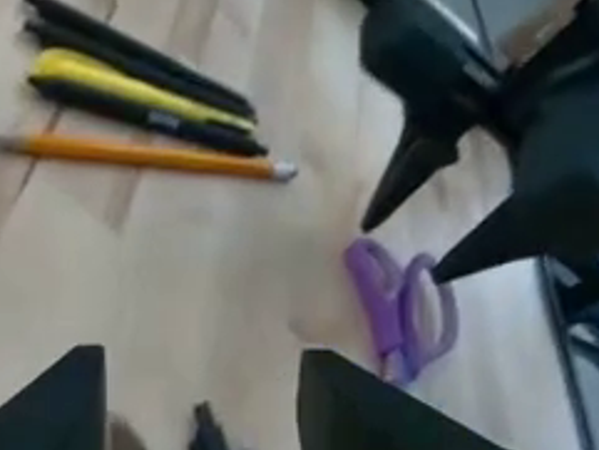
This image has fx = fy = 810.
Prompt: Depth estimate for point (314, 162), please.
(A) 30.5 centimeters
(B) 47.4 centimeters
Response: B

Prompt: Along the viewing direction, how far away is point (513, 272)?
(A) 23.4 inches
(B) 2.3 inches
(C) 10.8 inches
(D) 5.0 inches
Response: A

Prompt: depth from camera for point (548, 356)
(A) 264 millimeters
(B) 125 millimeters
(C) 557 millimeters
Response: C

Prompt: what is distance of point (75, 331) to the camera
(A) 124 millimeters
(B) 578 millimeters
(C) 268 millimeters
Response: C

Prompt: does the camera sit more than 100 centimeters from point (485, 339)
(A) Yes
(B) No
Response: B

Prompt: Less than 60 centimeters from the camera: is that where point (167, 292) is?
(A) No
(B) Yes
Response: B

